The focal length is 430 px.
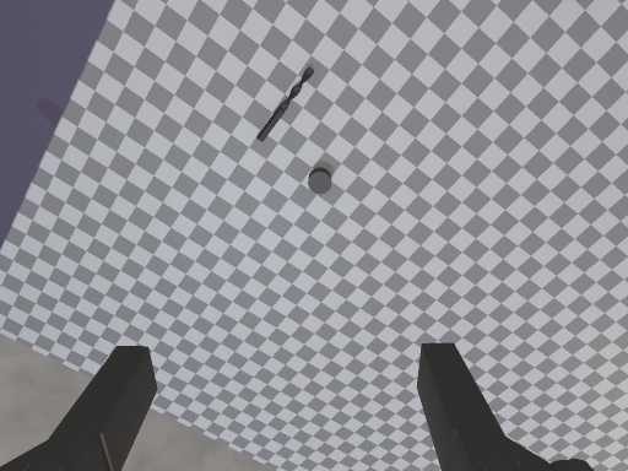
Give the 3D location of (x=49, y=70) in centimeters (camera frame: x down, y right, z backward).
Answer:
(-38.1, -61.1, -98.6)

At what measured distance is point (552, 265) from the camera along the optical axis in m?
0.438

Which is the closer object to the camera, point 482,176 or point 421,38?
point 421,38

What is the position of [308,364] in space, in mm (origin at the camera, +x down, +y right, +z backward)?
(153, -7, -504)

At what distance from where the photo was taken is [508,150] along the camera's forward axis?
38.7 centimetres

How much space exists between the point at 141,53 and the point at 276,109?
0.399ft

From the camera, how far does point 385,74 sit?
362 mm

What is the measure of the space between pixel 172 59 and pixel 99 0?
2.452ft

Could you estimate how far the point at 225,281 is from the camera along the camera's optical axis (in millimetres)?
456

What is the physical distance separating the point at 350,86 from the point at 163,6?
164 mm

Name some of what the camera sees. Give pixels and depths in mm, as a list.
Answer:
- cap (319, 180): 389 mm

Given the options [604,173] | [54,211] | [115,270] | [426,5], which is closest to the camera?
[426,5]

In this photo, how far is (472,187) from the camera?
1.323ft

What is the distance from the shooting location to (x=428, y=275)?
0.446 m

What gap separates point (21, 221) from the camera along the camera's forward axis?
43.1 centimetres

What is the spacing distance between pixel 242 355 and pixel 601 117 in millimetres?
434

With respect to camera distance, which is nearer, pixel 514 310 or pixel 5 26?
pixel 514 310

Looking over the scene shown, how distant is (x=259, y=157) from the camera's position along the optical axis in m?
0.396
